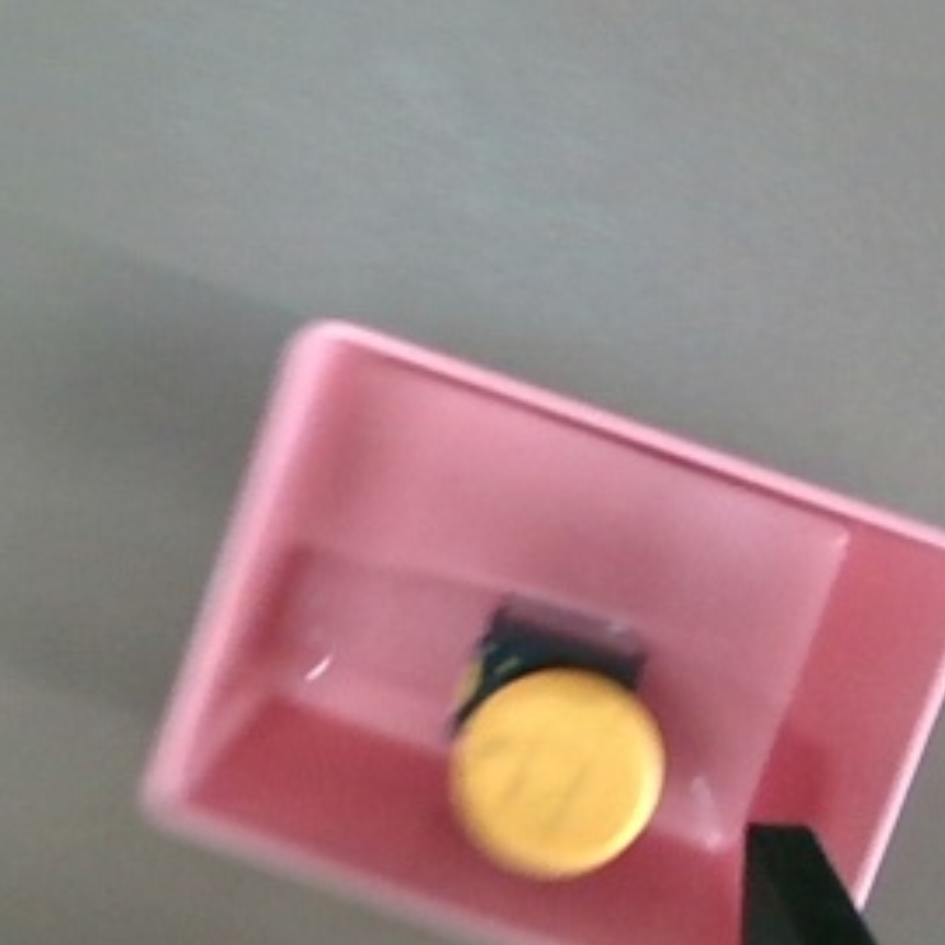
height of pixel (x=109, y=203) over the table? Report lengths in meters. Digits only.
0.000
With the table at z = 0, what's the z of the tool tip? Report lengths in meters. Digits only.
0.173
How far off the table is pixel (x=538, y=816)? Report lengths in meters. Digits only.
0.079
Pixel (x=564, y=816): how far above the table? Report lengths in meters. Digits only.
0.079
